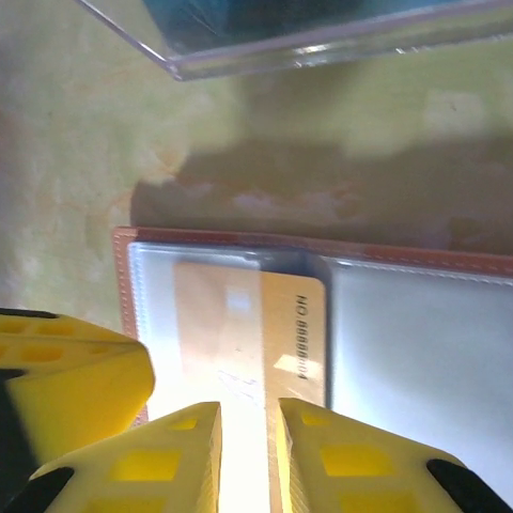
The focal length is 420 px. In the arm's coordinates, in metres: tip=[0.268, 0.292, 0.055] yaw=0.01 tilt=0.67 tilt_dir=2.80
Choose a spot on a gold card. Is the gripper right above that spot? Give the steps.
Gold card: at (251, 326)
Spot straight below the gripper: (310, 369)
Error right in the picture ~ -0.019 m
Error up in the picture ~ 0.008 m
Picture right, in the arm's axes = (cos(yaw), sin(yaw)) = (cos(0.01), sin(0.01)) = (1.000, 0.010)
Picture up, in the arm's axes = (-sin(yaw), cos(yaw)) = (-0.010, 1.000)
Move = error right * picture right + error up * picture up = -0.019 * (1.000, 0.010) + 0.008 * (-0.010, 1.000) = (-0.019, 0.008) m
Target = tip + move = (0.268, 0.292) + (-0.019, 0.008) = (0.249, 0.300) m
Length of the move = sqrt((-0.019)**2 + 0.008**2) = 0.021 m
Lined up (within 0.02 m)? 0.021 >= 0.02, so no
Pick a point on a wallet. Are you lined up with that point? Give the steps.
Wallet: at (446, 350)
Spot straight below the gripper: (310, 369)
Error right in the picture ~ 0.033 m
Error up in the picture ~ 0.014 m
Picture right, in the arm's axes = (cos(yaw), sin(yaw)) = (cos(0.01), sin(0.01)) = (1.000, 0.010)
Picture up, in the arm's axes = (-sin(yaw), cos(yaw)) = (-0.010, 1.000)
Move = error right * picture right + error up * picture up = 0.033 * (1.000, 0.010) + 0.014 * (-0.010, 1.000) = (0.033, 0.014) m
Target = tip + move = (0.268, 0.292) + (0.033, 0.014) = (0.301, 0.306) m
Length of the move = sqrt(0.033**2 + 0.014**2) = 0.036 m
Lined up (within 0.02 m)? 0.036 >= 0.02, so no
